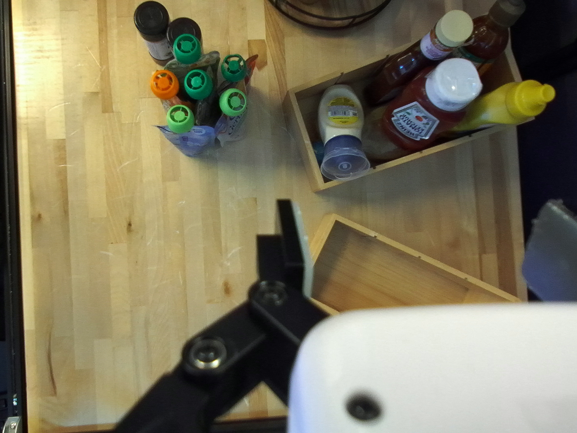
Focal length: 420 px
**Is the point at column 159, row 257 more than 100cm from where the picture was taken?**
Nope

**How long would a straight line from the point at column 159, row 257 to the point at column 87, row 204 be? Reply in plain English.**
Straight line: 13.3cm.

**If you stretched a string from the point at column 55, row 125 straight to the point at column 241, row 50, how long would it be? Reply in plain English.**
Around 30.2cm, point to point.

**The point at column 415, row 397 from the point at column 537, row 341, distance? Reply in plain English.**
Somewhere around 2.7cm.

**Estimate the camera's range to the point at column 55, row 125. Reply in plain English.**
Roughly 59.8cm.

